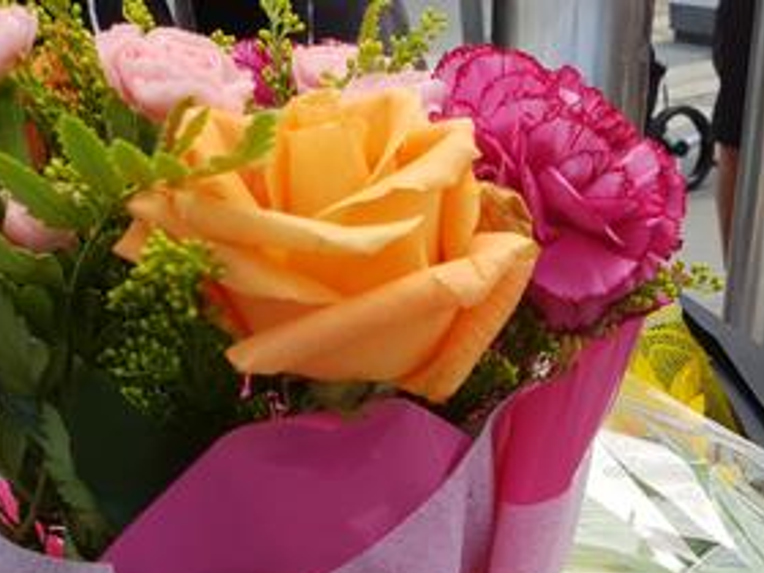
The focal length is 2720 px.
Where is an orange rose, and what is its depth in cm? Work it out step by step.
Location: (353, 244)
Edge pixels: (140, 195), (522, 293)
Apparent span = √((522 − 140)² + (293 − 195)²) = 394 px
Real span ≈ 9.0 cm
Distance = focal length × real span / apparent span = 2720 × 9.0 / 394 = 62.1 cm
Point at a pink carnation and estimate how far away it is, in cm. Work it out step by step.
Location: (571, 178)
Edge pixels: (484, 47), (637, 285)
Apparent span = √((637 − 484)² + (285 − 47)²) = 283 px
Real span ≈ 6.9 cm
Distance = focal length × real span / apparent span = 2720 × 6.9 / 283 = 66.3 cm
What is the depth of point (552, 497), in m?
0.70
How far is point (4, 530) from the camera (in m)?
0.68
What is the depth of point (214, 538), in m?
0.66
